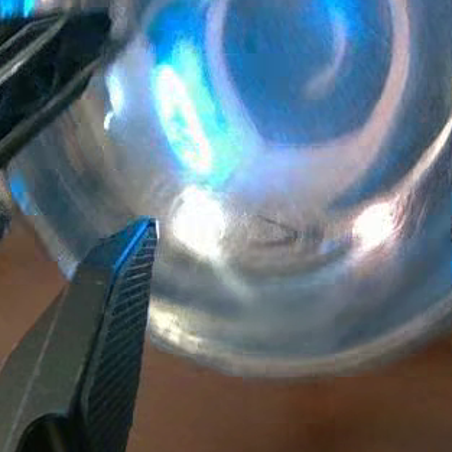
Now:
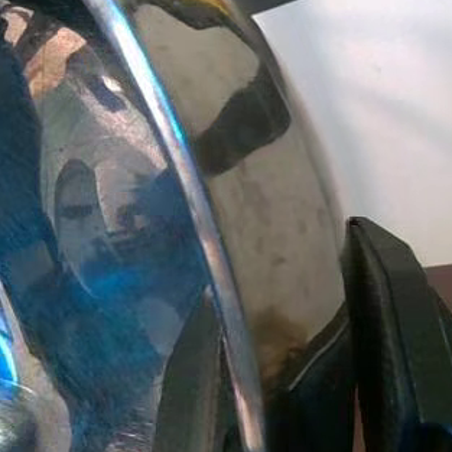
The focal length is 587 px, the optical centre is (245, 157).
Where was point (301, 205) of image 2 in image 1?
moved
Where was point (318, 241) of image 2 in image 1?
moved
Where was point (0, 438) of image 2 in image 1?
hidden
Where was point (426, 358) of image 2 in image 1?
on the gripper
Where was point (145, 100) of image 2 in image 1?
moved
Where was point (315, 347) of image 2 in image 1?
on the gripper
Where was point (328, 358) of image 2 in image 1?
on the gripper
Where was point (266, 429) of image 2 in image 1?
moved
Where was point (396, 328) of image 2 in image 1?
on the gripper
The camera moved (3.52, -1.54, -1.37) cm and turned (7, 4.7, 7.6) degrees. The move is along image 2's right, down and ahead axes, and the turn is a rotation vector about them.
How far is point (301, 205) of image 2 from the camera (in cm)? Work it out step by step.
Match in image 1: it moved, so can't triangulate
Depth by eye ≈ 7.3 cm
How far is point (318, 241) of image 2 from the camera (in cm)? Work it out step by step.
Match in image 1: it moved, so can't triangulate
Depth by eye ≈ 7.5 cm
